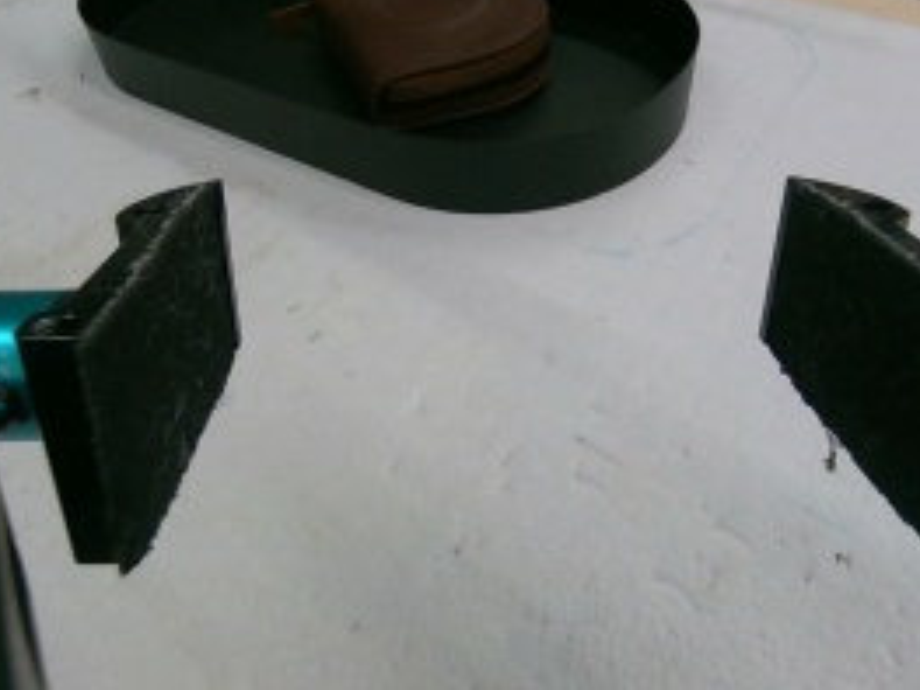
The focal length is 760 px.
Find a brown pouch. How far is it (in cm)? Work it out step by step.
Pixel: (432, 19)
Edges: (343, 66), (543, 2)
Size in the image = sqrt((543 - 343)^2 + (66 - 2)^2) = 210 px
Actual size ≈ 8.5 cm
Depth = focal length * actual size / size in the image = 760 * 8.5 / 210 = 30.8 cm
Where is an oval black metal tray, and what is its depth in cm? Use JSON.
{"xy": [176, 1], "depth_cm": 41.0}
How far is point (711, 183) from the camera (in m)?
0.265
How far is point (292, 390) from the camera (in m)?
0.216
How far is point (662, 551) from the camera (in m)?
0.174
